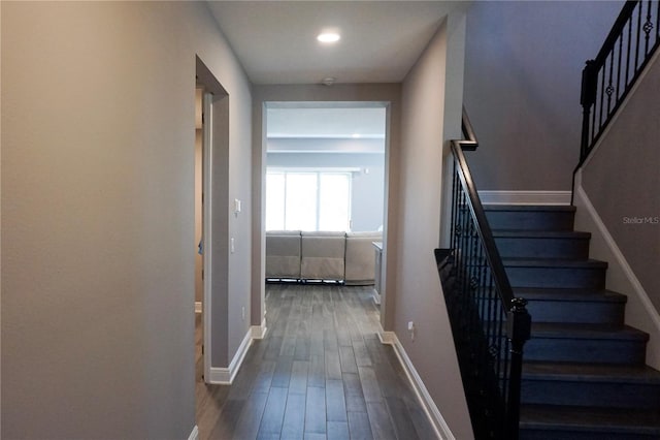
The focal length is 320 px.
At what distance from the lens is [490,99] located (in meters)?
3.30

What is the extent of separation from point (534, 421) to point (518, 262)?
101cm

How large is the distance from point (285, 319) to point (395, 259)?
5.32 ft

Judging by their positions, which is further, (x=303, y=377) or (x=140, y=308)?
(x=303, y=377)

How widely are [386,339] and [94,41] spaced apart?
132 inches

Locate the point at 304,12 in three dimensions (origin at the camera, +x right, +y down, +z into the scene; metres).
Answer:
(-0.16, -1.33, 2.09)

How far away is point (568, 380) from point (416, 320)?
3.50ft

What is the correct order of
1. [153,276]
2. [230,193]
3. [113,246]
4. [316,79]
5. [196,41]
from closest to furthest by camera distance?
[113,246], [153,276], [196,41], [230,193], [316,79]

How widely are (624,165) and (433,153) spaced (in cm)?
123

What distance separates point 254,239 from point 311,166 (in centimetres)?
531

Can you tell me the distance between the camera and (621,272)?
6.97ft

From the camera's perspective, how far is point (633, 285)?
202 cm

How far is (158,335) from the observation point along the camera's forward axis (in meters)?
1.46

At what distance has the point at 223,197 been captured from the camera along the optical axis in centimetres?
254

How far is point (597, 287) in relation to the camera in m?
2.25

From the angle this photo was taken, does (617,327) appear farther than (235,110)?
No

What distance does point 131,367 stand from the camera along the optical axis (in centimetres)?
125

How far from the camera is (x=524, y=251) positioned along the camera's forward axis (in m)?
2.48

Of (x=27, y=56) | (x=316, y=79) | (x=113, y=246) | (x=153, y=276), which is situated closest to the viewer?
(x=27, y=56)

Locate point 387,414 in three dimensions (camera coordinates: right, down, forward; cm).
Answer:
(40, 136, 227)

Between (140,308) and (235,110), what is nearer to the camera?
(140,308)

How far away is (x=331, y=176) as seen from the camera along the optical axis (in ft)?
29.1

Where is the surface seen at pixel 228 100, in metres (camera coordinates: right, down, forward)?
(-0.79, -0.93, 2.54)
